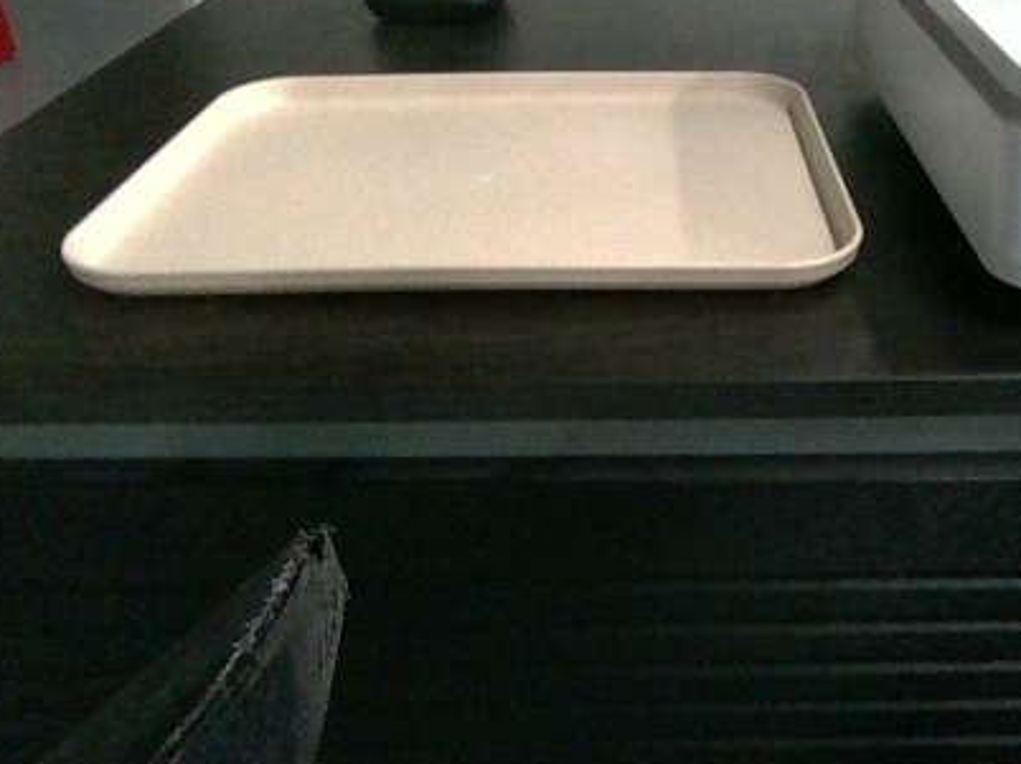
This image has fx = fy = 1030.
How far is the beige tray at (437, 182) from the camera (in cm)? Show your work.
Physical size ~ 30.6 cm
Opposite edges: (117, 186), (840, 178)
Size in pixels = sqrt((840 - 117)**2 + (186 - 178)**2) = 723 px
Distance = focal length * physical size / size in pixels = 1030 * 30.6 / 723 = 43.6 cm
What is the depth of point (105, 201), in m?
0.42
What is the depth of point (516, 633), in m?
0.37
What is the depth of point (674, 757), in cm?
40.3
